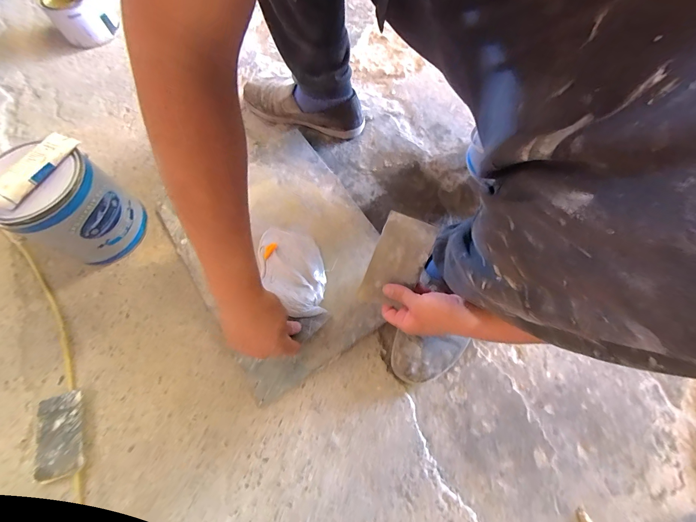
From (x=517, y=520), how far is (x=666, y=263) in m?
0.52

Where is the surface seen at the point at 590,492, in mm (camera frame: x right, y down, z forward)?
(361, 344, 464)

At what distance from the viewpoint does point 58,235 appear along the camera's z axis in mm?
504

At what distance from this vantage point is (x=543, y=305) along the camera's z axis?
20.0cm

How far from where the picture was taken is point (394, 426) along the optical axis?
48.3 cm

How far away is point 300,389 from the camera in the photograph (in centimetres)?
49.5

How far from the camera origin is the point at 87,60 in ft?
2.56

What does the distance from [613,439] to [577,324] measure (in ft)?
1.61

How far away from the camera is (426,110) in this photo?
2.341 feet

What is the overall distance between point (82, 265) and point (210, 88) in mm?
501

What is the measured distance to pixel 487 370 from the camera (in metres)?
0.52

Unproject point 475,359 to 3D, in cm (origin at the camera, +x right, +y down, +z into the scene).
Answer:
(21.4, 16.6, 52.4)

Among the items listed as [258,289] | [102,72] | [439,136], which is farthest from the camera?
[102,72]

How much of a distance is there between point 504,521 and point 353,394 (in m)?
0.28

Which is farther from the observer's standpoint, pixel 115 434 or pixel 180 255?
pixel 180 255

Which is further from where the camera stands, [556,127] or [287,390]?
[287,390]

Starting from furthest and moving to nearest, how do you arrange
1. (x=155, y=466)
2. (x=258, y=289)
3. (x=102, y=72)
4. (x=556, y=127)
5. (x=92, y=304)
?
1. (x=102, y=72)
2. (x=92, y=304)
3. (x=155, y=466)
4. (x=258, y=289)
5. (x=556, y=127)

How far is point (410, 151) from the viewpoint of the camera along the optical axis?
26.79 inches

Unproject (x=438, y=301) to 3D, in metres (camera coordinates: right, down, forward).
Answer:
(0.117, 0.052, 0.403)

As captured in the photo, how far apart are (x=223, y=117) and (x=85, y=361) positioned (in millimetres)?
496

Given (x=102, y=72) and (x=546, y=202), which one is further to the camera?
(x=102, y=72)

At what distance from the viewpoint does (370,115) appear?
0.71m

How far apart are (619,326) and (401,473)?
16.79 inches
